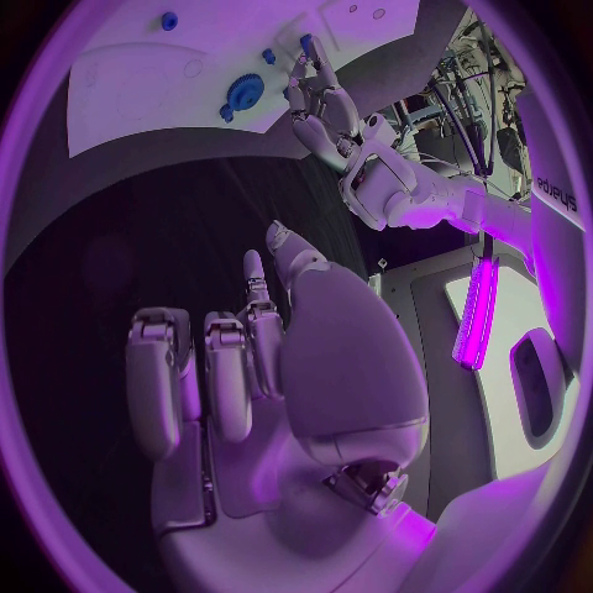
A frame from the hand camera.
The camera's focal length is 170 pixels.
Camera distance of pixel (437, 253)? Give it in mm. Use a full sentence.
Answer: The camera sees pixel (437, 253) at a depth of 2100 millimeters.
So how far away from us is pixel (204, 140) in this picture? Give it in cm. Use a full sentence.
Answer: The estimated depth of pixel (204, 140) from the camera is 24 centimeters.
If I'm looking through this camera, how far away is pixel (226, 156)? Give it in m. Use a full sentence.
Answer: The depth of pixel (226, 156) is 0.35 meters.
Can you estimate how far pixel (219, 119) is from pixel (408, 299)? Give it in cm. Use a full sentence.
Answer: In the real scene, pixel (408, 299) and pixel (219, 119) are separated by 273 centimeters, point to point.
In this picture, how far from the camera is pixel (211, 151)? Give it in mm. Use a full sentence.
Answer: The z-distance from the camera to pixel (211, 151) is 288 millimeters.
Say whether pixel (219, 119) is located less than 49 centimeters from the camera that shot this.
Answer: yes
